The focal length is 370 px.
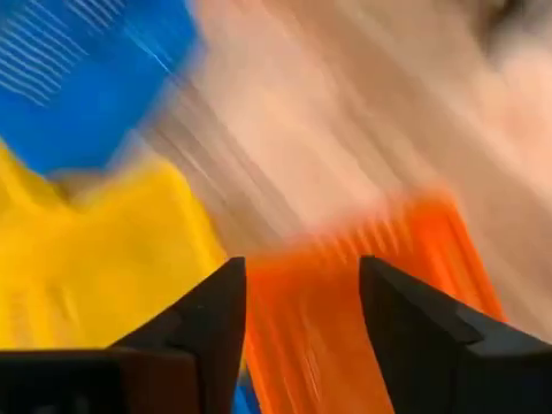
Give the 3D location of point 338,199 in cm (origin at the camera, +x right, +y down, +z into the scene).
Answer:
(3.8, -0.5, 22.9)

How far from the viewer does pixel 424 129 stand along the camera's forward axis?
0.721 ft

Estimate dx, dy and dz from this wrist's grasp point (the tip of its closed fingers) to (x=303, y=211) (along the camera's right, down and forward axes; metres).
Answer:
(0.008, -0.016, 0.125)

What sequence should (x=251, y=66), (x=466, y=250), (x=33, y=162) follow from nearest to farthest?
1. (x=466, y=250)
2. (x=251, y=66)
3. (x=33, y=162)

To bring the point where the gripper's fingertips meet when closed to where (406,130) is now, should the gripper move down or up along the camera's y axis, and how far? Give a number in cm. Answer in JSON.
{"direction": "up", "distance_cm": 6.4}

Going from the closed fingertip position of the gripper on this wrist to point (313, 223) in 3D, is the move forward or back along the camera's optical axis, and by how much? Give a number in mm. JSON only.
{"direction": "forward", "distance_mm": 122}

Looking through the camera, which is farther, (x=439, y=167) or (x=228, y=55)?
(x=228, y=55)

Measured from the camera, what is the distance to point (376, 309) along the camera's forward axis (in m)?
0.091

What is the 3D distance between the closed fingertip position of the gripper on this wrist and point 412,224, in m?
0.127

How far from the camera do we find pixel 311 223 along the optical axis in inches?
9.13

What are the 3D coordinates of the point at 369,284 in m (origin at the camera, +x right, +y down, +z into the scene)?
(0.024, 0.020, 0.096)

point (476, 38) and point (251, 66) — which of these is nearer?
point (476, 38)

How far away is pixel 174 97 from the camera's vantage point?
26.4cm

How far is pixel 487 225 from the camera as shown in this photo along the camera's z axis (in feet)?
0.679

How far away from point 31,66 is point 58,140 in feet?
0.235

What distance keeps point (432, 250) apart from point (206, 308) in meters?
0.170

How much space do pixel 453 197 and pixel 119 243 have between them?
220mm

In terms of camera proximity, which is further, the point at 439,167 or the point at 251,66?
the point at 251,66

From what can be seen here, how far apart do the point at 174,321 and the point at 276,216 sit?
17.3cm

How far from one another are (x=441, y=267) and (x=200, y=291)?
165mm

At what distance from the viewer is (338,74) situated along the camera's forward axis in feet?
0.773

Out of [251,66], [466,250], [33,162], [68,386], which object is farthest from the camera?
[33,162]

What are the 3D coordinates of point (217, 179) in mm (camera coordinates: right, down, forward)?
(-39, -18, 250)

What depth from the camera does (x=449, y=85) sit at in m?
0.219

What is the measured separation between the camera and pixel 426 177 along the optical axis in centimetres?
21.7

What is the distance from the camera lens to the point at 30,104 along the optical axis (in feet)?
0.975

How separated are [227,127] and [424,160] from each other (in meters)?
0.127
